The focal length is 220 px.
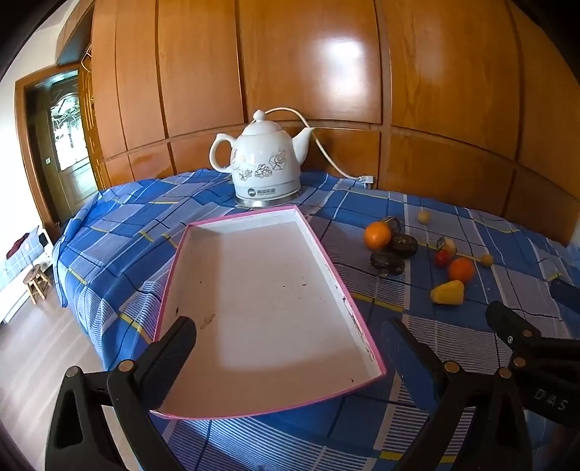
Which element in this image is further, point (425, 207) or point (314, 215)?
point (425, 207)

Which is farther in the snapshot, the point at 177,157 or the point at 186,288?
the point at 177,157

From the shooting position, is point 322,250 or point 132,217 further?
point 132,217

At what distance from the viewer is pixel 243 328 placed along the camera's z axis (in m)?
0.213

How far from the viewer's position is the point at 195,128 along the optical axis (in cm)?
63.3

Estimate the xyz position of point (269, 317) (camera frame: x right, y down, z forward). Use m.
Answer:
(-0.020, 0.067, 0.223)

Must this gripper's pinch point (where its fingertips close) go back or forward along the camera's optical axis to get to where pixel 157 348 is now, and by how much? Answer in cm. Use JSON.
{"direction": "back", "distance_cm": 6.2}

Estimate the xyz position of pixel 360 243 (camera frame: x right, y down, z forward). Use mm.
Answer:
(109, -14, 327)

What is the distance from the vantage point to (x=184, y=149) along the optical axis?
70.4 cm

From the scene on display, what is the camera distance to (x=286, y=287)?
25.6cm

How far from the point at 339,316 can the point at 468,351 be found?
155 mm

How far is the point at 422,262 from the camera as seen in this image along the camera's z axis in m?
0.287

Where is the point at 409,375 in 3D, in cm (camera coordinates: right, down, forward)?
(4.7, 4.8, 6.8)

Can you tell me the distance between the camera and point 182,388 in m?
0.157

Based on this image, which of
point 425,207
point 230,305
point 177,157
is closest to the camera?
point 230,305

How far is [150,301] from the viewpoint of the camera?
22.8 cm

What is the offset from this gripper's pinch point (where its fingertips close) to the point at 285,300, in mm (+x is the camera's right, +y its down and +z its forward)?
(-3, 18, 110)

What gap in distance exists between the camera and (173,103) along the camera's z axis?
0.596 metres

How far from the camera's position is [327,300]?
0.236 m

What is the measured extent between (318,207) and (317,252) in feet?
0.546

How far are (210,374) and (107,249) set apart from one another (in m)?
0.404

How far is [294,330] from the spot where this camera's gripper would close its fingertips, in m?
0.088

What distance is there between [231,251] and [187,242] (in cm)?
7.6

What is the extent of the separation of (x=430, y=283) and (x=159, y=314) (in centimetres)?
32.4

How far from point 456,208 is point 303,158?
38.0 centimetres

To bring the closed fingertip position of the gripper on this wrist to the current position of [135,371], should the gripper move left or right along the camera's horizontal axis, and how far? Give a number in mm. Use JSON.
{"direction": "left", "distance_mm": 53}

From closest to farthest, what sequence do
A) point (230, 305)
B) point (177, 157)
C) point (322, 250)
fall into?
1. point (230, 305)
2. point (322, 250)
3. point (177, 157)
